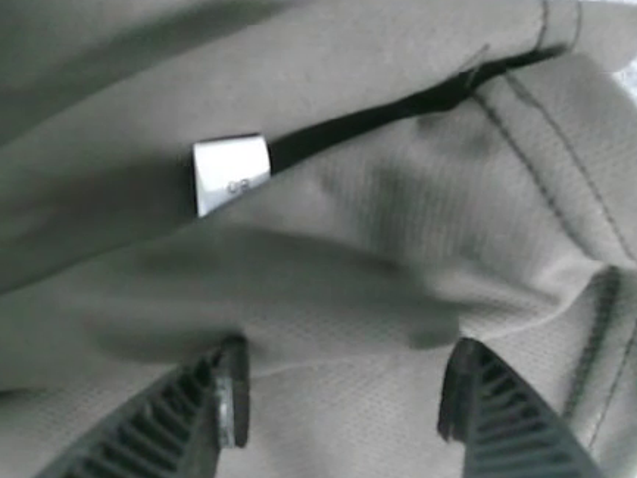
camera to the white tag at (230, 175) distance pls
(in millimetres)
Somewhere near 131 millimeters.
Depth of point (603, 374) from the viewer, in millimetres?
The camera is 136 millimeters from point (603, 374).
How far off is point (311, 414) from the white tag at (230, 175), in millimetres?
It comes to 52 millimeters.
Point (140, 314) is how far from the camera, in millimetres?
The depth is 134 millimeters.
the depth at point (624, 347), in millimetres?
About 135 millimeters.
